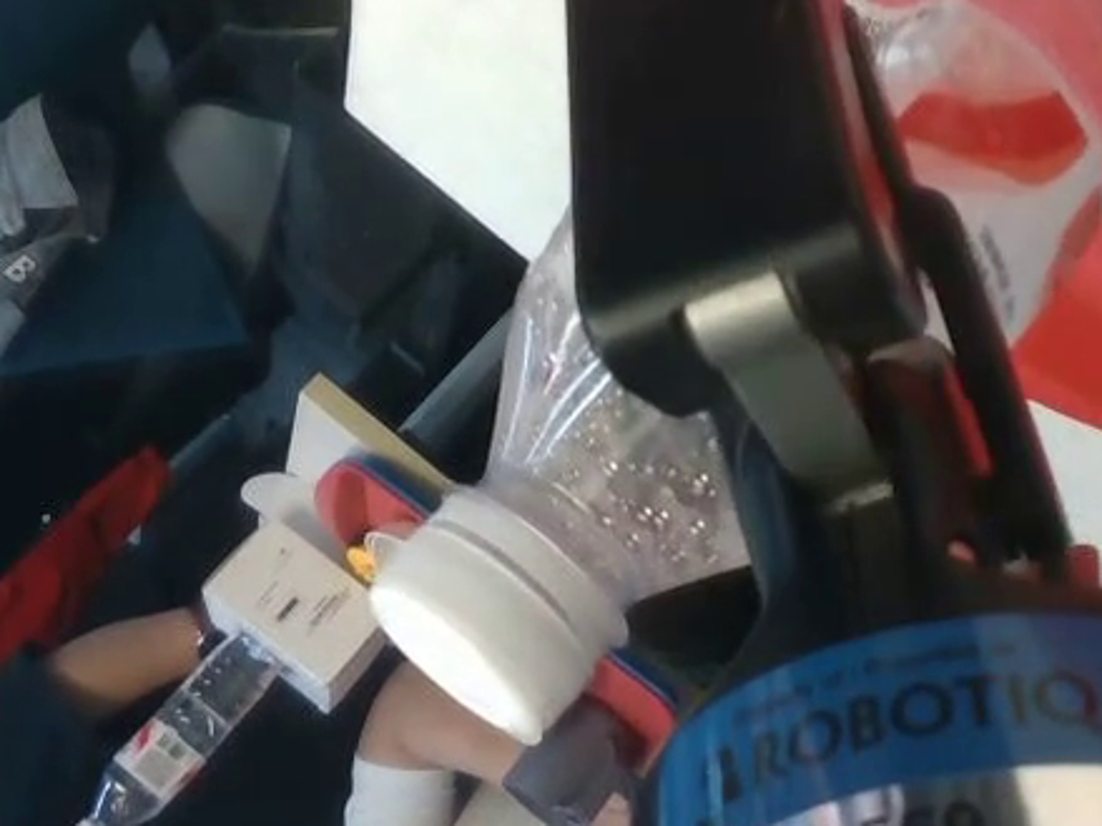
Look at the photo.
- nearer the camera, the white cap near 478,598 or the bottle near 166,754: The white cap.
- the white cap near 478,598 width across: 3 centimetres.
